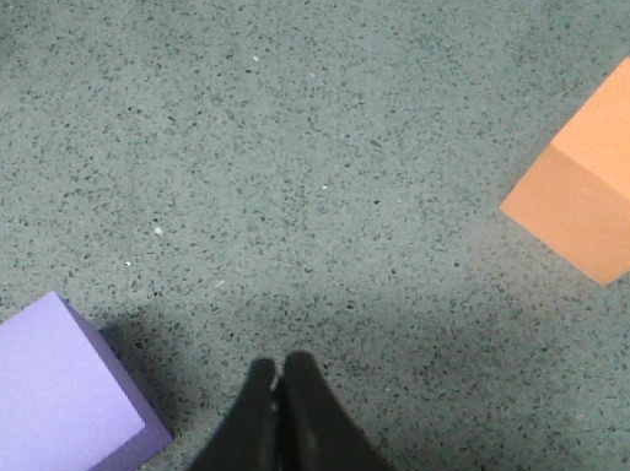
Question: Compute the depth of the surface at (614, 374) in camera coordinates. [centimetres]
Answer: Close to 27.8 centimetres.

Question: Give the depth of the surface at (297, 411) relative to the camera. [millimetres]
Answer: About 92 millimetres from the camera.

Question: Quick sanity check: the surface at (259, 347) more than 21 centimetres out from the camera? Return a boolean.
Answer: True

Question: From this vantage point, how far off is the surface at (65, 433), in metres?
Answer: About 0.193 metres.

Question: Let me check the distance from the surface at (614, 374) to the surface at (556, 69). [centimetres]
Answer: I get 16.5 centimetres.

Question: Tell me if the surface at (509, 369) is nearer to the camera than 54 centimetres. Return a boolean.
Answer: True

